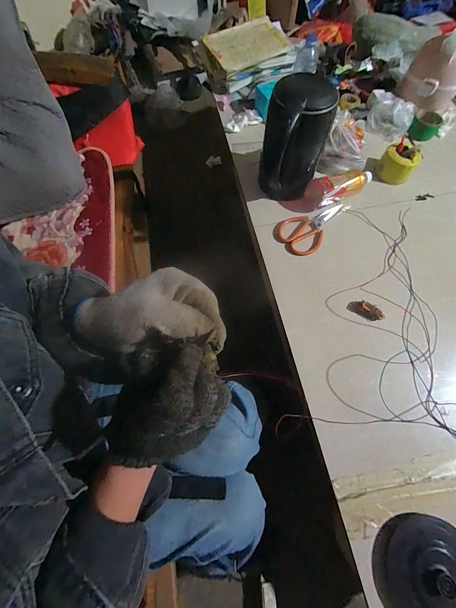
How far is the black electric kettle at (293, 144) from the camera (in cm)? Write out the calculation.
Edges: (311, 73), (279, 201)
Real span ≈ 30.5 cm
Span in the image = sqrt((311 - 279)^2 + (201 - 73)^2) = 132 px
Focal length ≈ 250 px
Depth = focal length * real span / span in the image = 250 * 30.5 / 132 = 57.8 cm
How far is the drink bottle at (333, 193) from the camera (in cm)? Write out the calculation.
Edges: (302, 198), (372, 175)
Real span ≈ 18.7 cm
Span in the image = sqrt((372 - 302)^2 + (198 - 175)^2) = 74 px
Depth = focal length * real span / span in the image = 250 * 18.7 / 74 = 63.2 cm
